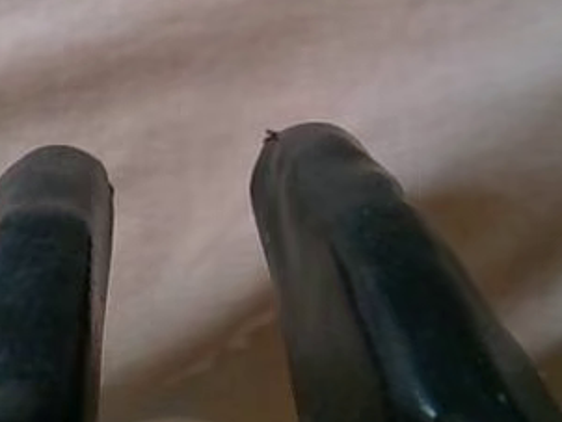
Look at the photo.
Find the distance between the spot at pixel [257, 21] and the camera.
6.3 inches

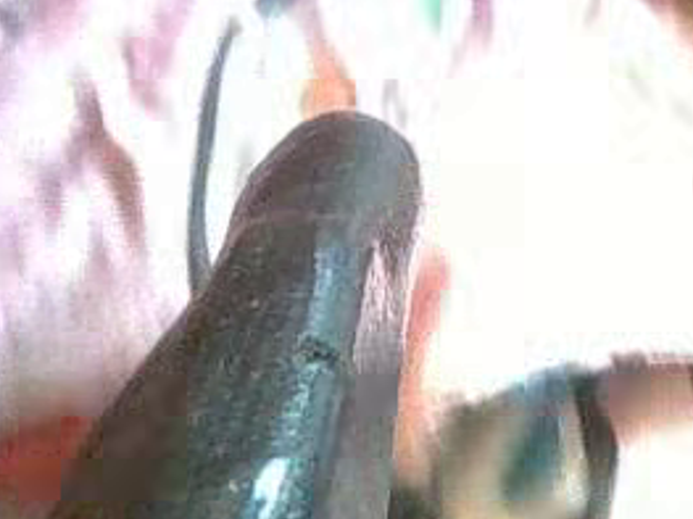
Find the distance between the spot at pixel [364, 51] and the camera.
14.4 inches

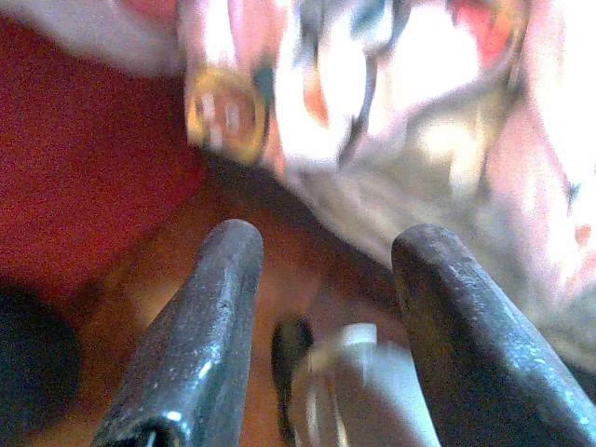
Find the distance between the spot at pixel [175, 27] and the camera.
10.5 inches

